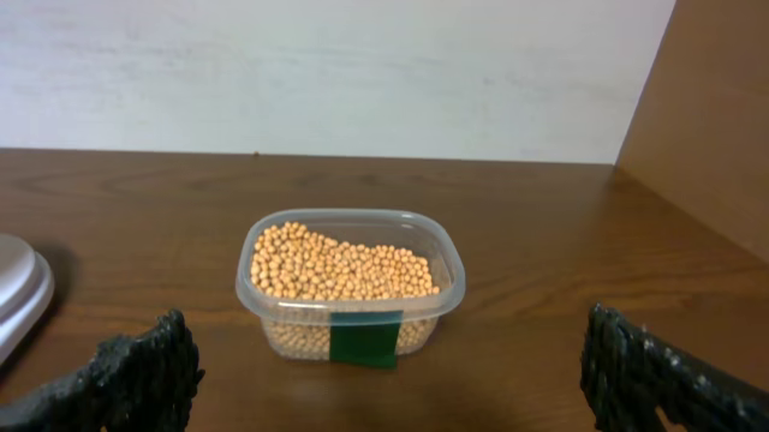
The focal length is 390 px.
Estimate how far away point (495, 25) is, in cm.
55.4
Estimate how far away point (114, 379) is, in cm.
7.1
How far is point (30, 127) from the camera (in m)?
0.519
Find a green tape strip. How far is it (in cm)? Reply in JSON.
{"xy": [362, 342], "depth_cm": 26.7}
